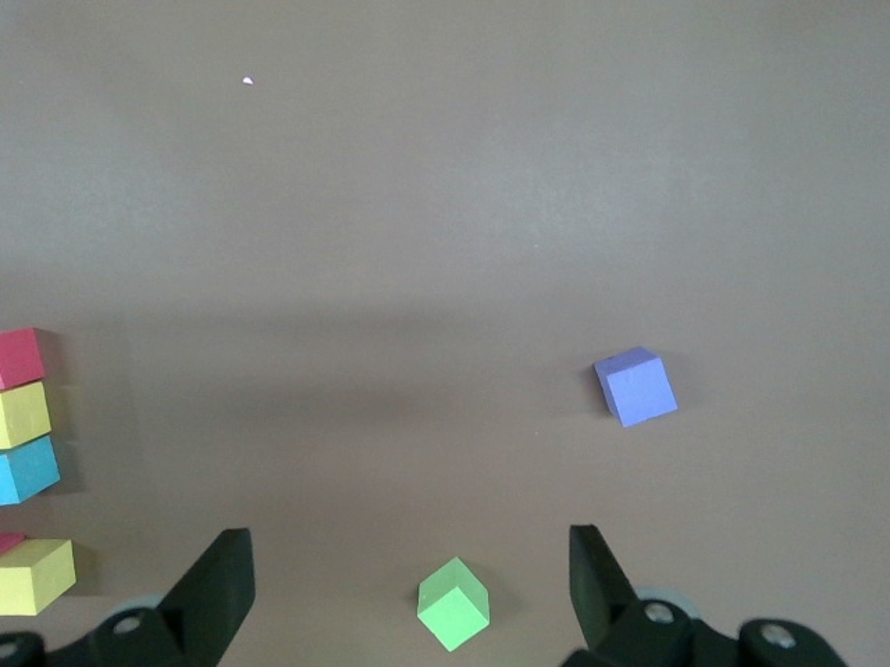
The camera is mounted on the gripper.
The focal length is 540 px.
The approach-axis offset between the TCP and the loose purple cube near x=636, y=385 is 0.381 m.
For alignment with the loose purple cube near x=636, y=385, the direction of travel is right.
